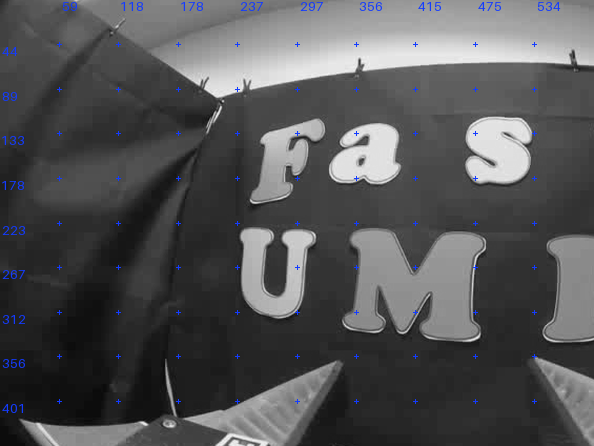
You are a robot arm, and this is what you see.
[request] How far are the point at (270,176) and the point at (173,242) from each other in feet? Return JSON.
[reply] {"answer_ft": 1.6}
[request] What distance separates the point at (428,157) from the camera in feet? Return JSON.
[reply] {"answer_ft": 3.1}
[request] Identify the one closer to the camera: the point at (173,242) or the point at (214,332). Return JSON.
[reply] {"answer": "point at (214,332)"}
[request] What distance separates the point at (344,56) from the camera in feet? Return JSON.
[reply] {"answer_ft": 5.9}
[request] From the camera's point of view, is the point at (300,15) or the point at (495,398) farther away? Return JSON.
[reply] {"answer": "point at (300,15)"}
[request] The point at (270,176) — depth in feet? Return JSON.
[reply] {"answer_ft": 4.1}
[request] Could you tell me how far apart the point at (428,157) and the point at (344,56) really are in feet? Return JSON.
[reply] {"answer_ft": 4.0}
